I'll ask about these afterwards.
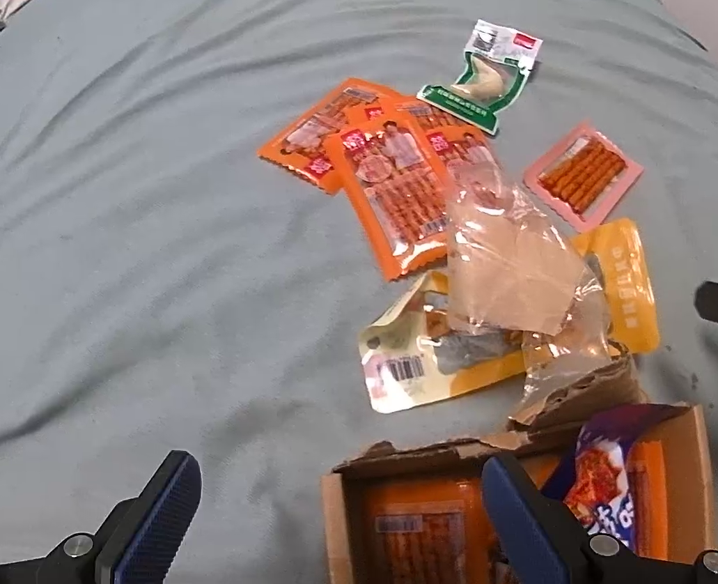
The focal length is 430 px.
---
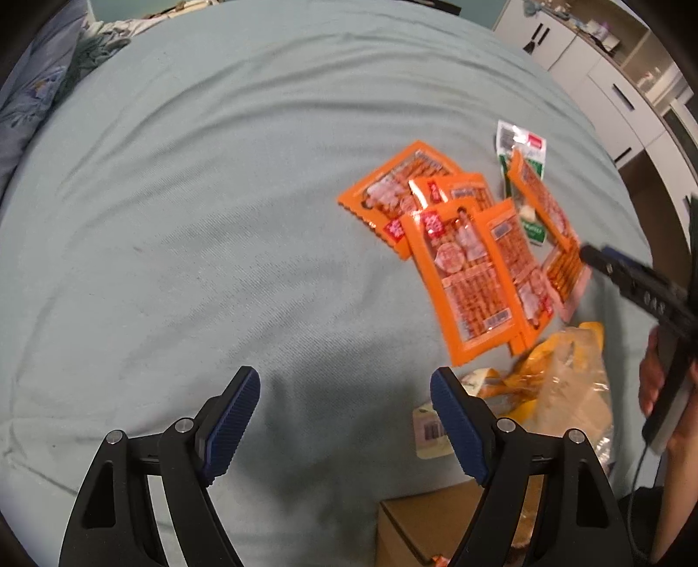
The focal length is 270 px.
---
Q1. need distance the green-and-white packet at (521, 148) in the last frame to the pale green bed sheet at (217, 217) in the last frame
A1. Approx. 0.286 metres

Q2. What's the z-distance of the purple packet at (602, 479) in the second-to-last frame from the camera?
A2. Approx. 0.137 metres

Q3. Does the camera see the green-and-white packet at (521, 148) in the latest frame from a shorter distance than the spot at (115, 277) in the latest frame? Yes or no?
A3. No

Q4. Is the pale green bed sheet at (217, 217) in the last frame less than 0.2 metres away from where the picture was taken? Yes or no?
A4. Yes

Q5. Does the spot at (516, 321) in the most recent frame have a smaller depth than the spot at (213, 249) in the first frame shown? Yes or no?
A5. Yes

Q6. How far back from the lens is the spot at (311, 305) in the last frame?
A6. Approx. 0.153 metres

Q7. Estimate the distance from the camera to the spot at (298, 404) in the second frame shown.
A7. Approx. 0.138 metres

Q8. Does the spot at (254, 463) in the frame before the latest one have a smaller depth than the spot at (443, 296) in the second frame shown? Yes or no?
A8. No

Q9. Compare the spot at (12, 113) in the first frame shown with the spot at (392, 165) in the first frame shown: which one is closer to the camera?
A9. The spot at (392, 165) in the first frame shown

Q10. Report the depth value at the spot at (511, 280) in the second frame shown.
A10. Approx. 0.163 metres

